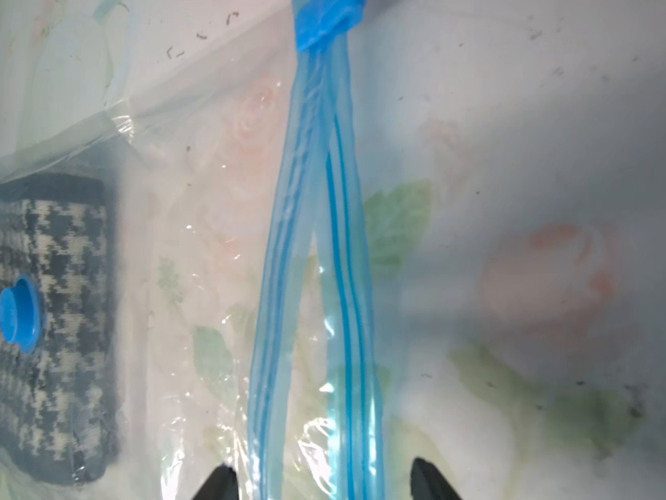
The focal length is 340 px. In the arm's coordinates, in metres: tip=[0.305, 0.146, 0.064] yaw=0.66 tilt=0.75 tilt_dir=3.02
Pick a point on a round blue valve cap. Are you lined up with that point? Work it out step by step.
Round blue valve cap: at (19, 299)
Where the gripper would land if it went straight down: (389, 419)
Gap right in the picture ≈ -0.241 m
Gap up in the picture ≈ 0.044 m
Picture right, in the arm's axes = (cos(yaw), sin(yaw)) = (cos(0.66), sin(0.66)) = (0.790, 0.613)
Picture up, in the arm's axes = (-sin(yaw), cos(yaw)) = (-0.613, 0.790)
Move = gap right × picture right + gap up × picture up = -0.241 × (0.790, 0.613) + 0.044 × (-0.613, 0.790) = (-0.217, -0.113) m
New position = tip + move = (0.305, 0.146) + (-0.217, -0.113) = (0.088, 0.033) m
Length of the move = √((-0.217)² + (-0.113)²) = 0.245 m
Lined up (within 0.02 m)? 0.245 ≥ 0.02, so no
